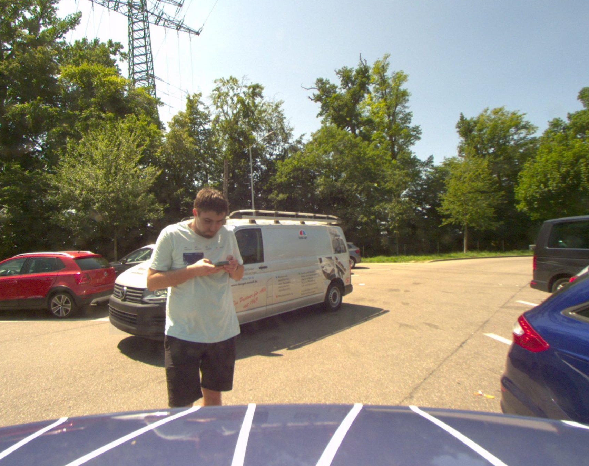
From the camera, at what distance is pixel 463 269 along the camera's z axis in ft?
58.0

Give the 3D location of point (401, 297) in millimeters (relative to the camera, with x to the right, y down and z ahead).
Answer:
(2946, 1847, 9366)

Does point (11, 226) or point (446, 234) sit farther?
point (446, 234)

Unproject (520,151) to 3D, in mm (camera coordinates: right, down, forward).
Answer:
(30743, -11121, 49015)

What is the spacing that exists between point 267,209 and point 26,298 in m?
21.9

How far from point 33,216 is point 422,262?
25.9 m

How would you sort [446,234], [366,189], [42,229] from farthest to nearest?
[446,234] > [366,189] > [42,229]

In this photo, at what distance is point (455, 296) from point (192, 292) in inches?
372

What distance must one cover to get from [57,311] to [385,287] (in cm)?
977

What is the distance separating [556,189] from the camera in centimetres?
2744

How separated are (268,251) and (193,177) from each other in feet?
68.8

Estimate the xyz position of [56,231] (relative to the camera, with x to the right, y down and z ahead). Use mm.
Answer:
(-15449, -115, 18435)

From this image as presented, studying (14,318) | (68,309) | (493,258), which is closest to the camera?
(68,309)

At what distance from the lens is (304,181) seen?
28.5m

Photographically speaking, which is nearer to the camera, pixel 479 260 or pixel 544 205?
pixel 479 260

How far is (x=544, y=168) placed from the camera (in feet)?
93.4

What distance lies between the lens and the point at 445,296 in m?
9.41

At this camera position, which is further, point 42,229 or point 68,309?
point 42,229

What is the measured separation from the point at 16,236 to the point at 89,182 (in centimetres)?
850

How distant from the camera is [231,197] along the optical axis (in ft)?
90.0

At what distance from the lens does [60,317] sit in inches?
238

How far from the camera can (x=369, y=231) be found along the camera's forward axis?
31186 millimetres

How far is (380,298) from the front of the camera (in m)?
9.16
